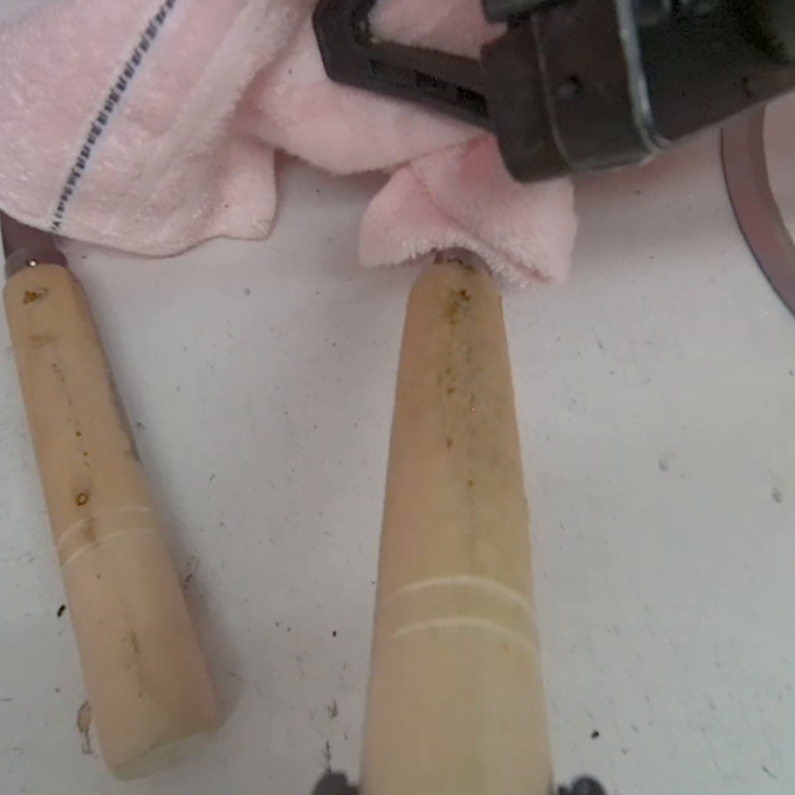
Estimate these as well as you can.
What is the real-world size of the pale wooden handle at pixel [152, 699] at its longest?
The estimated length of the pale wooden handle at pixel [152, 699] is 5.0 inches.
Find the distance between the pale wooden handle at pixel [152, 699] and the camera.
The picture puts the pale wooden handle at pixel [152, 699] at a depth of 6.3 inches.
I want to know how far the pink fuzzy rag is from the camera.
In this image, the depth of the pink fuzzy rag is roughly 7.7 inches.
